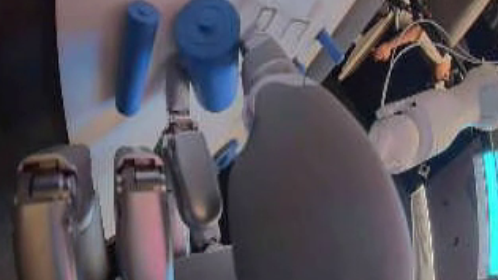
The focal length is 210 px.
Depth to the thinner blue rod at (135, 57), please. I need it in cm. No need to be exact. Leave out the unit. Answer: 8
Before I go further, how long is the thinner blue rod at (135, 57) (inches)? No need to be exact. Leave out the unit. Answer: 2
